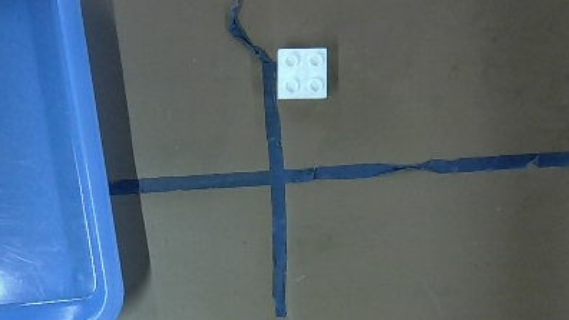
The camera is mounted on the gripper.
- breadth of the white block: 3.2 cm
